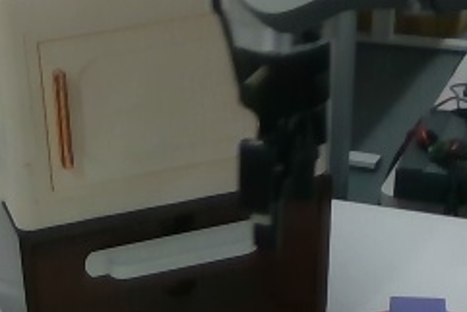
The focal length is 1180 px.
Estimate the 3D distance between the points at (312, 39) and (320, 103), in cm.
6.0
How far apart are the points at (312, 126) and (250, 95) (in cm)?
7.4
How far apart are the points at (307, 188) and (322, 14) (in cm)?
31.1
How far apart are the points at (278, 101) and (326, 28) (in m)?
0.068
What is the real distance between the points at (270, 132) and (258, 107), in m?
0.023
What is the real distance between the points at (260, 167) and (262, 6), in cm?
18.4
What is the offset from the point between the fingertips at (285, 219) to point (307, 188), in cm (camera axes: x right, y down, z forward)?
2.4, -3.0, 2.4
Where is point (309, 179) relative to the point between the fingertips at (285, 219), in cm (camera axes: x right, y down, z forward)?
2.4, -3.8, 1.8
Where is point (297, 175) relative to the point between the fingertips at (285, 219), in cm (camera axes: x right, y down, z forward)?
1.4, -4.2, 2.2
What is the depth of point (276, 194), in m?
0.969
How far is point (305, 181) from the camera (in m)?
1.059
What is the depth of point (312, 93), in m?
0.940
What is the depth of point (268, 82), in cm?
93.5
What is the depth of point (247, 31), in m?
0.918
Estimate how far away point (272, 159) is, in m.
0.939
